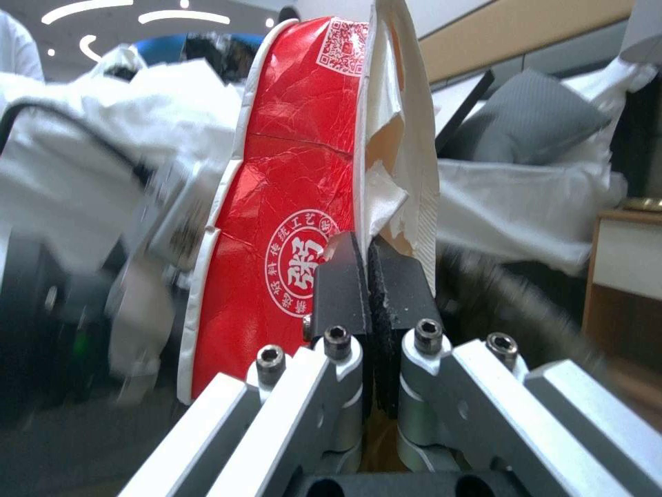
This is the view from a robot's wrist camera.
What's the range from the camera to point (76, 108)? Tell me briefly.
From the viewpoint of this photo, point (76, 108) is 401 mm away.
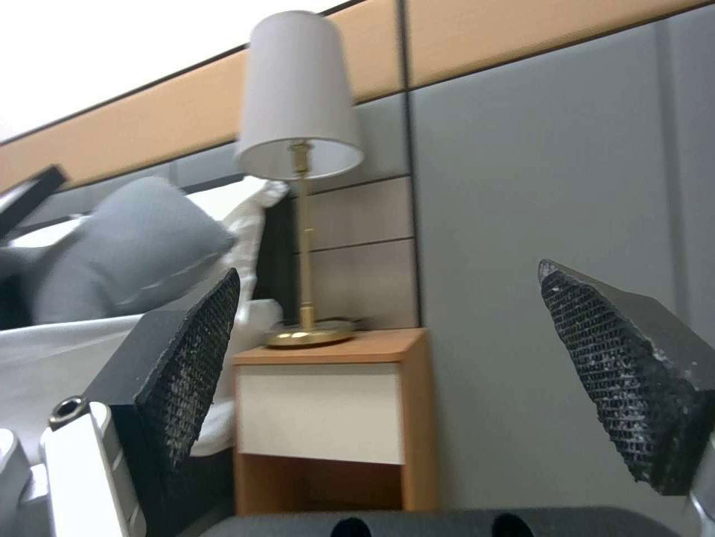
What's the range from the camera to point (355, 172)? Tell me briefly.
From the viewpoint of this photo, point (355, 172) is 969 mm away.
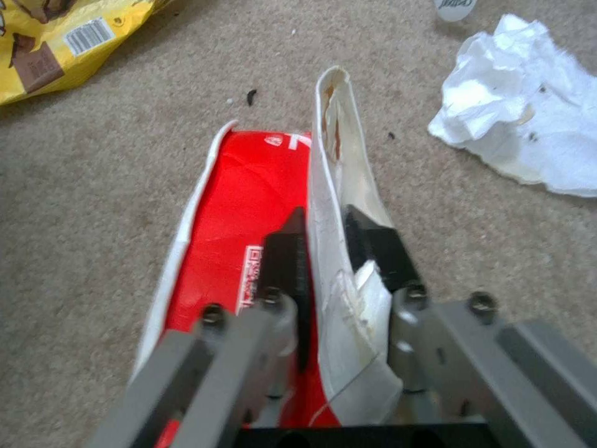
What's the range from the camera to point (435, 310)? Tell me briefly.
From the viewpoint of this photo, point (435, 310) is 76 mm away.
